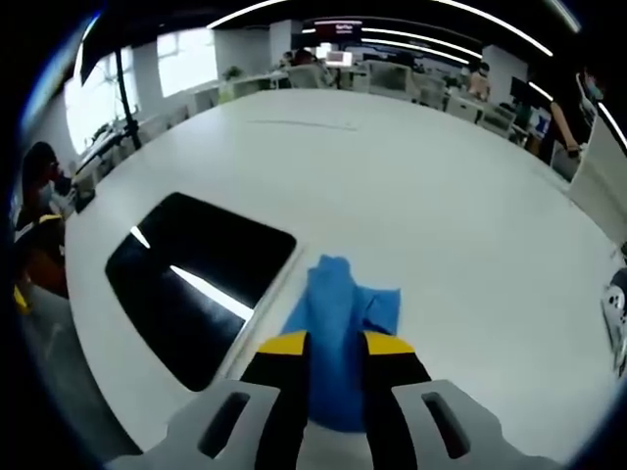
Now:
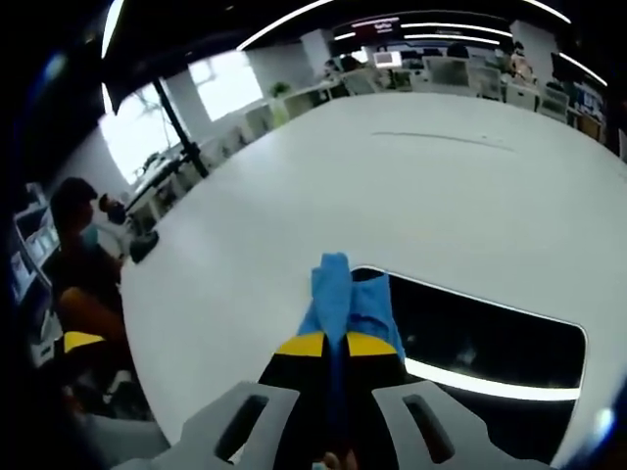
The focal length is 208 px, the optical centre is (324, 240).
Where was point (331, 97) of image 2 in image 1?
[277, 87]
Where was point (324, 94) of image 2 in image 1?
[273, 83]
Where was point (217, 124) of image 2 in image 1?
[168, 101]
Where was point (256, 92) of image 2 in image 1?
[212, 73]
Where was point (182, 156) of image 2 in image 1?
[124, 131]
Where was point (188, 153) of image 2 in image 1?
[129, 129]
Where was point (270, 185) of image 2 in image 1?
[167, 156]
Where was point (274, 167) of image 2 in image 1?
[177, 145]
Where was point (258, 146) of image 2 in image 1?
[179, 128]
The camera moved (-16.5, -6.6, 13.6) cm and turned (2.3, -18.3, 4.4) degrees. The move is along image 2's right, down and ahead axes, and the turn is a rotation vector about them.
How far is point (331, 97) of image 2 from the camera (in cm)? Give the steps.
Match in image 1: (277, 87)
Lens distortion: too large to triangulate
Depth by eye ≈ 299.1 cm
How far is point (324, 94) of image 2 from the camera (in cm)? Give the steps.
Match in image 1: (273, 83)
Lens distortion: too large to triangulate
Depth by eye ≈ 348.1 cm
